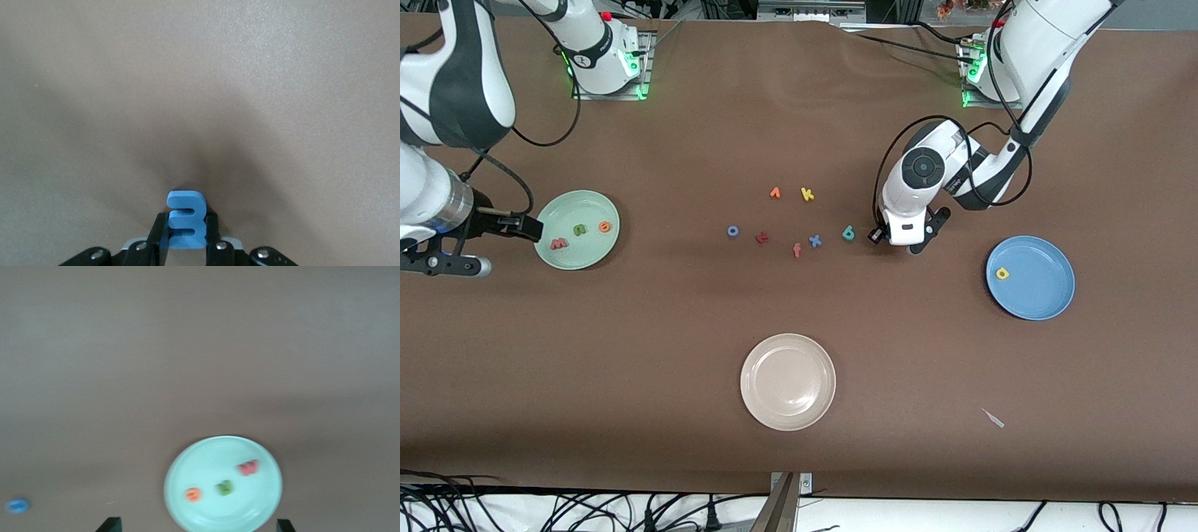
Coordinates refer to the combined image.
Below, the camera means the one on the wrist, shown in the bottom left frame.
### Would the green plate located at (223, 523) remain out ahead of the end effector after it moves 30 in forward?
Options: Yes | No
No

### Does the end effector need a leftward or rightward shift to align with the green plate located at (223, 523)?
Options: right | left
right

